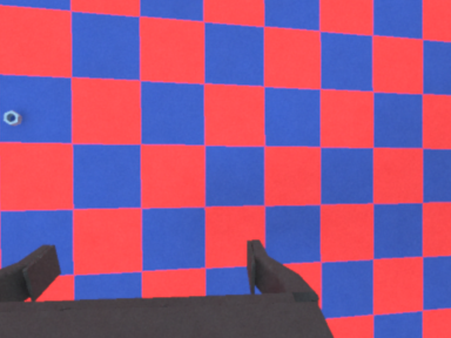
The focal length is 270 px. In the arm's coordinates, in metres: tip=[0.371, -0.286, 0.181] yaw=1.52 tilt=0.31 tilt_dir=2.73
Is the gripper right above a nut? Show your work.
Nut: pixel (9, 115)
Where the gripper would land: (167, 228)
Offset right in the picture ≈ -0.120 m
Offset up in the picture ≈ 0.095 m
Picture right, in the arm's axes = (cos(yaw), sin(yaw)) = (cos(1.52), sin(1.52)) = (0.051, 0.999)
Picture up, in the arm's axes = (-sin(yaw), cos(yaw)) = (-0.999, 0.051)
Move = offset right * picture right + offset up * picture up = -0.120 * (0.051, 0.999) + 0.095 * (-0.999, 0.051) = (-0.101, -0.115) m
Goal = tip + move = (0.371, -0.286) + (-0.101, -0.115) = (0.270, -0.401) m
Distance to move = sqrt((-0.101)^2 + (-0.115)^2) = 0.153 m
Lined up (within 0.02 m)? 0.153 >= 0.02, so no
